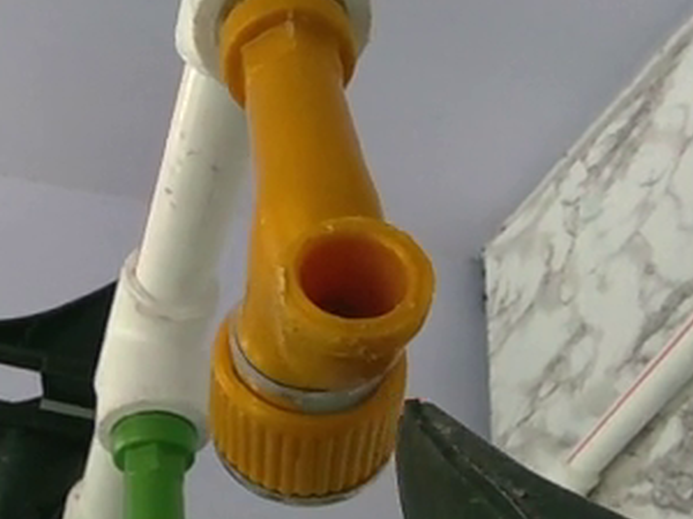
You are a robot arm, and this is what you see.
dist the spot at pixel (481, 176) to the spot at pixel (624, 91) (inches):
7
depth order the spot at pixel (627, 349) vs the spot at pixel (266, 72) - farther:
spot at pixel (627, 349)
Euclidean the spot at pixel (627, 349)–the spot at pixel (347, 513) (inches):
12
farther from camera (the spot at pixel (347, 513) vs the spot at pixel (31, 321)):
spot at pixel (347, 513)
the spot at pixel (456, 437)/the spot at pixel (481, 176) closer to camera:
spot at pixel (456, 437)
